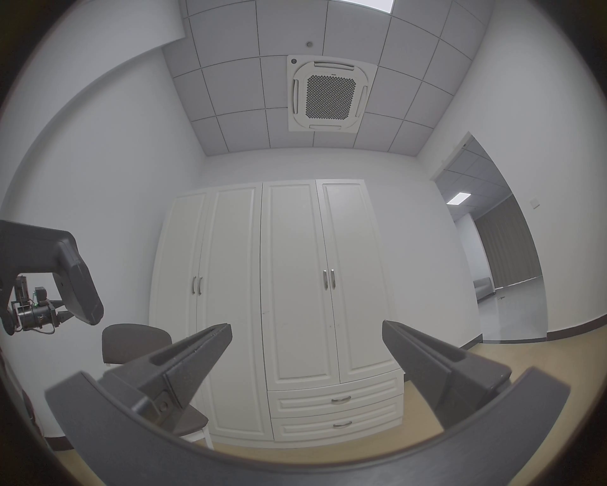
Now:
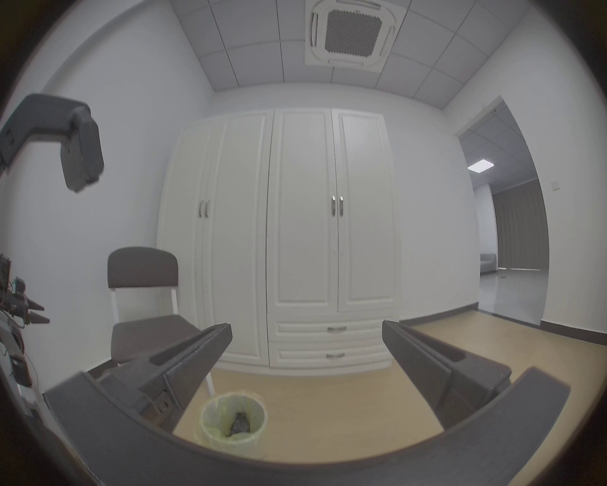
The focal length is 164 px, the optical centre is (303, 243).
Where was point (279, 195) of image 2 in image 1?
[271, 272]
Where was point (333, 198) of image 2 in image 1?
[324, 271]
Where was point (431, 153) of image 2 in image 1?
[411, 202]
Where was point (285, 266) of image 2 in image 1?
[282, 343]
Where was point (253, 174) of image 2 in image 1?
[244, 251]
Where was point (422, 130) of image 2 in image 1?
[400, 181]
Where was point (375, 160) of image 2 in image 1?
[361, 227]
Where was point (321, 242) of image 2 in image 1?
[316, 316]
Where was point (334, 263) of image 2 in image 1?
[331, 336]
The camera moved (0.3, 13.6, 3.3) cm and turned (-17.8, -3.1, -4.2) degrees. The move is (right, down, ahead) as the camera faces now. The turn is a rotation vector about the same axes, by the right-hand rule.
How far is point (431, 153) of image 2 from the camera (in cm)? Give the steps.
Match in image 1: (411, 202)
Lens distortion: too large to triangulate
Depth: about 155.5 cm
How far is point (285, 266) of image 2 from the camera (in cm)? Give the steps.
Match in image 1: (282, 343)
Lens distortion: too large to triangulate
Depth: about 88.9 cm
